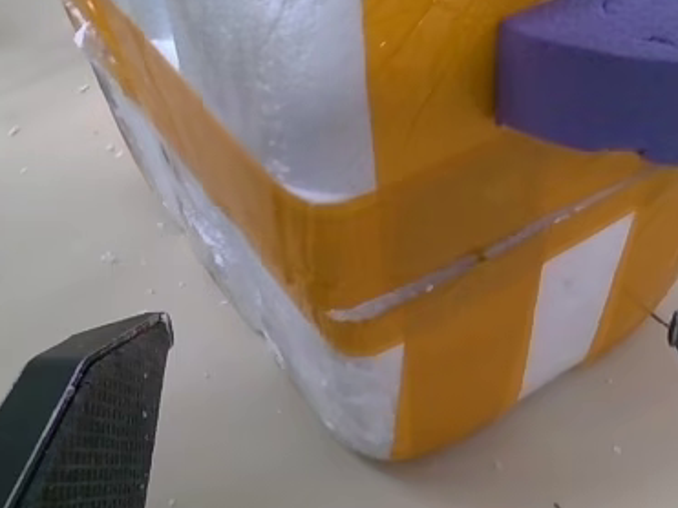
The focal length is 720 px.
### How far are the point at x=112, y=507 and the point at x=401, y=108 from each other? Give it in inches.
Approximately 3.4 in.

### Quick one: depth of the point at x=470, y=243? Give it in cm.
17.8 cm from the camera.

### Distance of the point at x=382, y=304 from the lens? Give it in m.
Maybe 0.177 m.

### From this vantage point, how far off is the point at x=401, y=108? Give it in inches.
About 5.3 in.

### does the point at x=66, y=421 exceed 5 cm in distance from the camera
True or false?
True.

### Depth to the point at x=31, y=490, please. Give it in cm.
Approximately 6.0 cm.

